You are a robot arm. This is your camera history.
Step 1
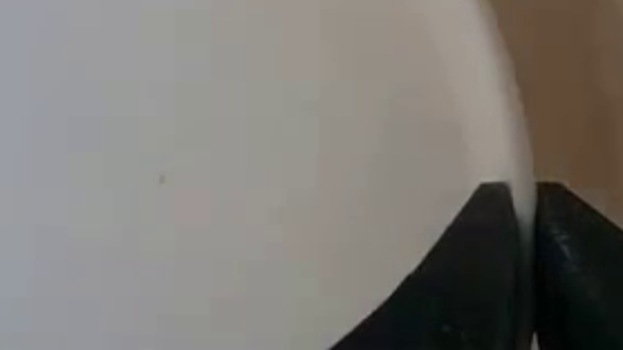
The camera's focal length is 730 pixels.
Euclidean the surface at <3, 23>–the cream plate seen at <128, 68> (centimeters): 3.0
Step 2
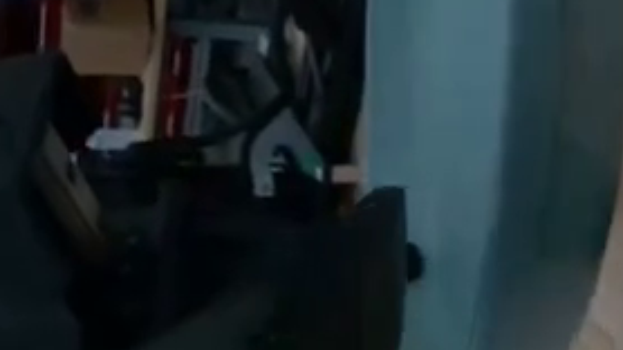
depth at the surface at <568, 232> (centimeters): 9.5
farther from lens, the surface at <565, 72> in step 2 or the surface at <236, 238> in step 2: surface at <236, 238> in step 2
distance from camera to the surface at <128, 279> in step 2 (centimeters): 22.2
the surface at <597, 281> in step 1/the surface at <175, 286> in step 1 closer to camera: surface at <597, 281> in step 1
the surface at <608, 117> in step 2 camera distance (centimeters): 9.1
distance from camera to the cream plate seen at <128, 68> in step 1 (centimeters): 15.2
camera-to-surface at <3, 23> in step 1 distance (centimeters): 16.1
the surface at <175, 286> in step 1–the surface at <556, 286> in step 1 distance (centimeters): 9.2
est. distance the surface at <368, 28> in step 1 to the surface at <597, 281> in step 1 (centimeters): 6.9
